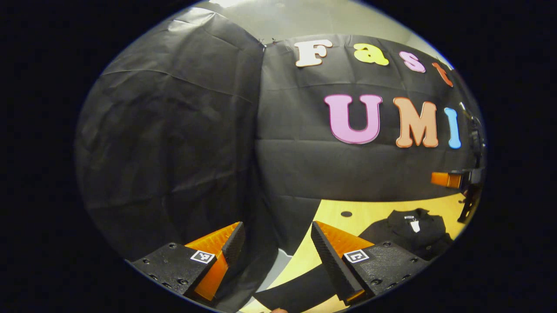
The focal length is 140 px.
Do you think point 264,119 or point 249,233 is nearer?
point 249,233

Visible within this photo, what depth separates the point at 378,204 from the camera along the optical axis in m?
0.490

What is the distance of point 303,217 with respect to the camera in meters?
0.765

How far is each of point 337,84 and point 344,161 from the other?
19.27 inches

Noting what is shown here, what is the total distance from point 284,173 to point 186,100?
2.103ft

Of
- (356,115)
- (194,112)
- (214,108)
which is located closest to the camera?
(194,112)

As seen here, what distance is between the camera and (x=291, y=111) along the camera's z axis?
2.463 feet

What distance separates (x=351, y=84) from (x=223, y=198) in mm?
898

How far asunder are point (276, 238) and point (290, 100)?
1.120 metres

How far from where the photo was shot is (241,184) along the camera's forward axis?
63.8 cm

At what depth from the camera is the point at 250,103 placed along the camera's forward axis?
717 millimetres

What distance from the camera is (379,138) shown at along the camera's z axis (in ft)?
1.793

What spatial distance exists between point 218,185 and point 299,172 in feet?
1.439

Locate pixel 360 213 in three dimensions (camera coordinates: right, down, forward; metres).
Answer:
(0.341, 0.263, 0.459)

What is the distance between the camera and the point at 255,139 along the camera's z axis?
84.4cm

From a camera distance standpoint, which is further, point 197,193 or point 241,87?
point 241,87

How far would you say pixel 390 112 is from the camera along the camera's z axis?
0.493 m

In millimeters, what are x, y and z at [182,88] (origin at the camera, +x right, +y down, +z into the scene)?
(-300, -249, 296)

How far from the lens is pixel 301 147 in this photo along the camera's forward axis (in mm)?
735

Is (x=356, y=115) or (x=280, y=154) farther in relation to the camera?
(x=280, y=154)

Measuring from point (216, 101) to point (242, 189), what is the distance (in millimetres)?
469

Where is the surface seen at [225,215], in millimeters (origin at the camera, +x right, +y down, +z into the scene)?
(-216, 266, 493)

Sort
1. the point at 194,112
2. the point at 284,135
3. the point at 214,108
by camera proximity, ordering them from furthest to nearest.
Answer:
the point at 284,135 > the point at 214,108 > the point at 194,112
